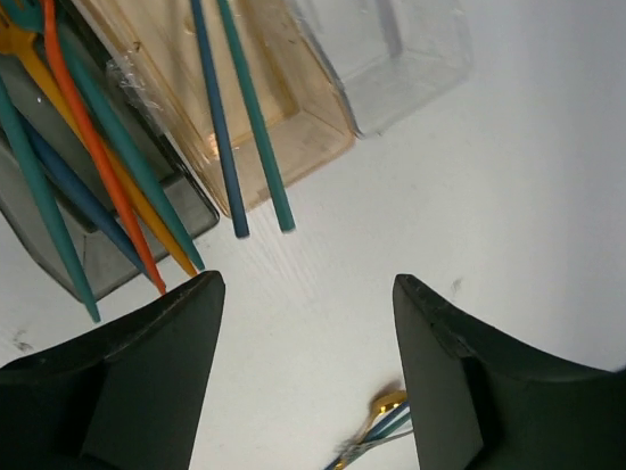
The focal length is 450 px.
How far away does pixel (518, 52) sit from the point where this was shot in millimeters? A rough figure will do. -> about 331 millimeters
Please compute the straight-line distance between pixel (583, 389) and pixel (118, 99). Use millimeters. A rough figure will do. -> about 240 millimeters
Give me the difference in range between pixel (352, 450) and pixel (583, 389), the first being farther. Use millimeters. A rough figure will do. -> about 442 millimeters
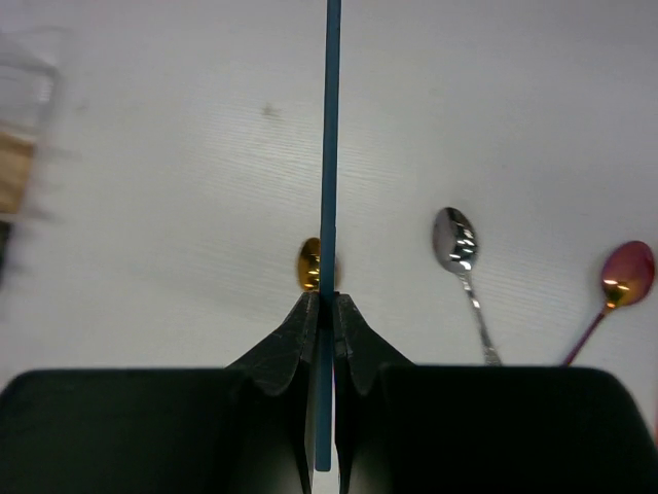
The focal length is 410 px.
How far away does pixel (49, 62) sit from the point where this was shot in millimeters? A rough figure will do. -> about 401 millimeters
Please compute the straight-line distance between pixel (517, 69) and pixel (49, 62). Use millimeters. A rough figure will do. -> about 439 millimeters
Give me the difference in range between pixel (57, 114) and pixel (517, 69), the first being farther. Use millimeters. A rough figure will do. -> about 75 millimeters
